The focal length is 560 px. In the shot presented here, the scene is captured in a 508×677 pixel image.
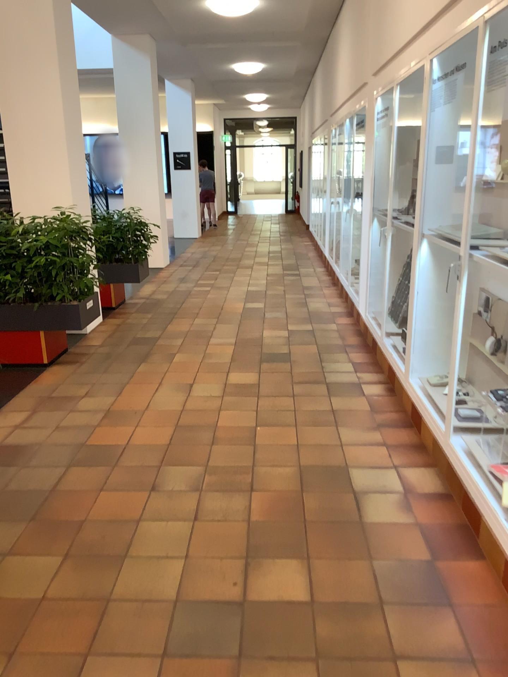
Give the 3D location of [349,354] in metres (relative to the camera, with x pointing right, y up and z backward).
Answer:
(0.81, -0.20, -4.75)

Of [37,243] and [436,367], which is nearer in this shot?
[436,367]

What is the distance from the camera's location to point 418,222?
11.6 feet

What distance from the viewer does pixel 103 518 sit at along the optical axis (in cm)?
258

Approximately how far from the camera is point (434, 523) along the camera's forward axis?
8.30 feet

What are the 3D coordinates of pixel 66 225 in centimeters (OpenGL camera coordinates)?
(-150, 85, -451)

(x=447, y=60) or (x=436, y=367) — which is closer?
(x=447, y=60)

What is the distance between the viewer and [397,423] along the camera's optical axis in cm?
353

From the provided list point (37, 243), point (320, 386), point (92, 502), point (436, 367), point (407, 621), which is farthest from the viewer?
point (37, 243)

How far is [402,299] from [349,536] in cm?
204

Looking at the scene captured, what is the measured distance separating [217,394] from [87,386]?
3.23 feet

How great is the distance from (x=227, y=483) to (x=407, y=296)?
186 cm

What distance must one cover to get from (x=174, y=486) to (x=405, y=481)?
46.2 inches

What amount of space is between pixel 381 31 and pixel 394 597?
12.9 feet

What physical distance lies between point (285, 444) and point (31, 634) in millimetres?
1690

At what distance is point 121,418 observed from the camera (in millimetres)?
3652

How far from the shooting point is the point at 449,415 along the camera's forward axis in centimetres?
317

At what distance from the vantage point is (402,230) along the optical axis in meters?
3.98

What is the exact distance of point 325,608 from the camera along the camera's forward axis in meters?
2.04

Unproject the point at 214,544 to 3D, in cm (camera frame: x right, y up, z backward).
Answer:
(-17, -91, -240)

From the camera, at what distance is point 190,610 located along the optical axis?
2.04m

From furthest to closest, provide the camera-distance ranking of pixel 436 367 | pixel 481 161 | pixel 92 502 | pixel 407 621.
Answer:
1. pixel 436 367
2. pixel 92 502
3. pixel 481 161
4. pixel 407 621

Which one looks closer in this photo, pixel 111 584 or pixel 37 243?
pixel 111 584
